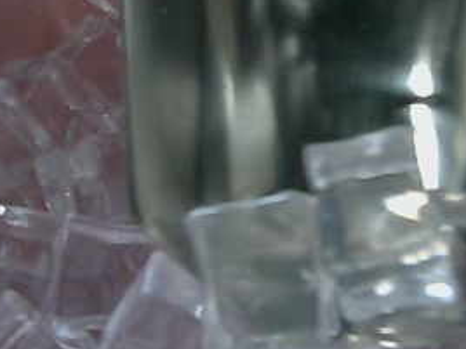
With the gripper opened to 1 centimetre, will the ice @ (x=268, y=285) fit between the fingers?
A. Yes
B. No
B.
